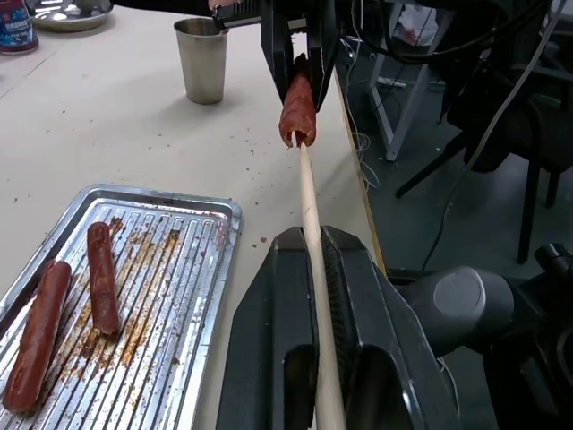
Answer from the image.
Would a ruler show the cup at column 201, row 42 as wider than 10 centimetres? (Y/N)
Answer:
N
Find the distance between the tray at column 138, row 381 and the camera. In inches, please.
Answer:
7.9
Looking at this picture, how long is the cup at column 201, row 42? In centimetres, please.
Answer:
10.4
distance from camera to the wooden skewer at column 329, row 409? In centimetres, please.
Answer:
6.2
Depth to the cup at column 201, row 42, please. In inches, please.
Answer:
15.6
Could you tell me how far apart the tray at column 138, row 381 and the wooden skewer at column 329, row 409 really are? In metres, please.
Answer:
0.176
